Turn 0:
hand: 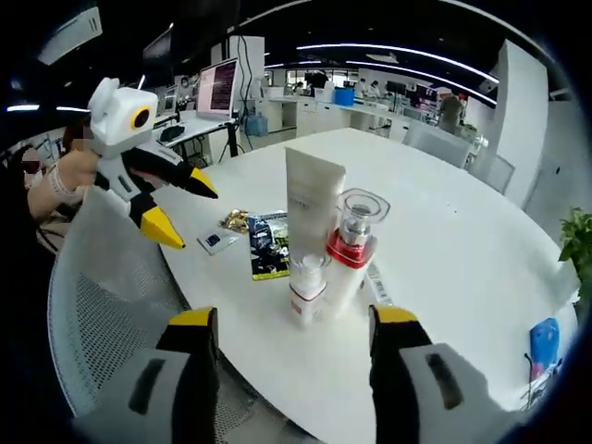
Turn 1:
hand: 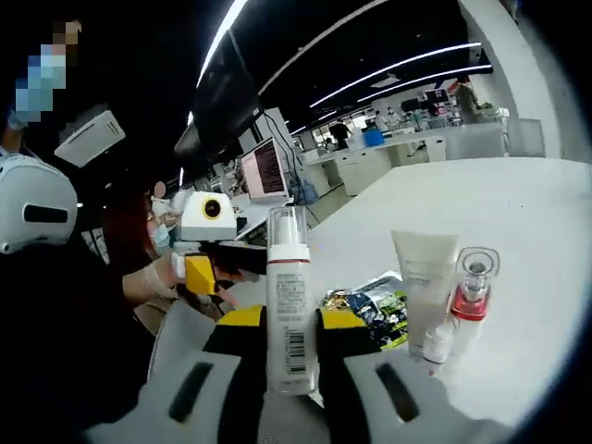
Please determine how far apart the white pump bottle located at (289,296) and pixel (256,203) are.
about 82.9 cm
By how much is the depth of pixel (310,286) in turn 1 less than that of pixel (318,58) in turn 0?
404.7 cm
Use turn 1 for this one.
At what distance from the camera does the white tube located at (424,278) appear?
about 13.3 cm
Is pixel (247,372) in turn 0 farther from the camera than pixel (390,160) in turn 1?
nope
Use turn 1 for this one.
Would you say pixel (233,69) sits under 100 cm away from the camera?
yep
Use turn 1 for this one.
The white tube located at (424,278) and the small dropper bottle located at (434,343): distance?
about 6.0 cm
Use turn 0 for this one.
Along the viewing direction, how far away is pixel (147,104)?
about 12.8 cm
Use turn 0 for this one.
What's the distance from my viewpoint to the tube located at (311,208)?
about 16.4 cm
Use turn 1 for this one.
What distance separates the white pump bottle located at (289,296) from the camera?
about 10.0 cm
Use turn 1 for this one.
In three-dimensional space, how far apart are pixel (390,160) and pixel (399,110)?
about 310.9 cm
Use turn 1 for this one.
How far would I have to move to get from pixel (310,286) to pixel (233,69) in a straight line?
about 65.1 cm
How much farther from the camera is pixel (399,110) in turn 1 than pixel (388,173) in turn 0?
369.2 cm
